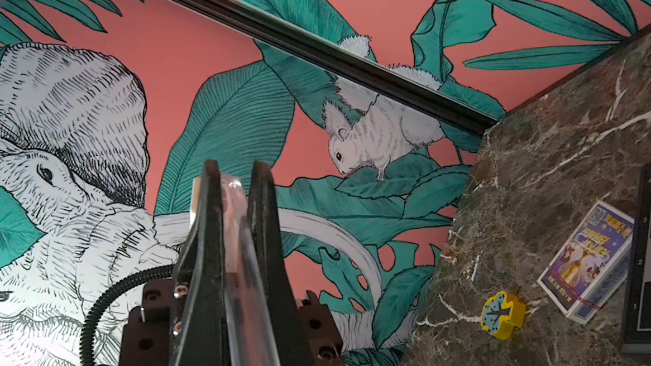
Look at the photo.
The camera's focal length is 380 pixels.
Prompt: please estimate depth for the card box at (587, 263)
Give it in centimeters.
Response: 32.7 centimeters

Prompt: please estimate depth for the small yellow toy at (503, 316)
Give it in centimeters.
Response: 41.3 centimeters

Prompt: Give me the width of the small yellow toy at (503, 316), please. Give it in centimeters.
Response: 4.7 centimeters

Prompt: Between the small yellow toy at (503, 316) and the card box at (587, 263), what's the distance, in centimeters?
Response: 10.8 centimeters

